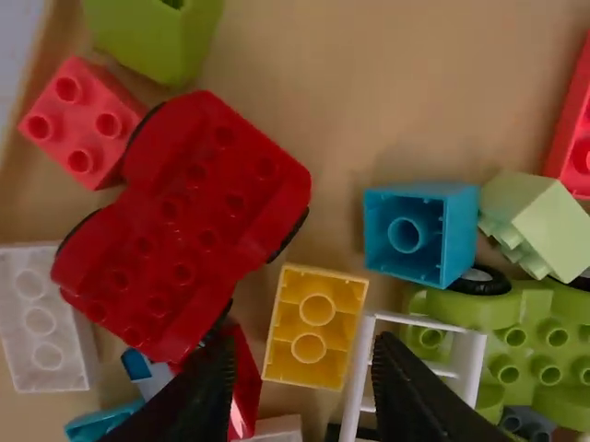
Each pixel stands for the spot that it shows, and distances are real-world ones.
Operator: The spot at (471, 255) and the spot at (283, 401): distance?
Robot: Straight line: 10.7 cm.
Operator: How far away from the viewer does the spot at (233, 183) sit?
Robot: The spot at (233, 183) sits about 12.0 cm away.
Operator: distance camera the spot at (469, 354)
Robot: Looks like 12.3 cm.
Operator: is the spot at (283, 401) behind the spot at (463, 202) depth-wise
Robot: yes
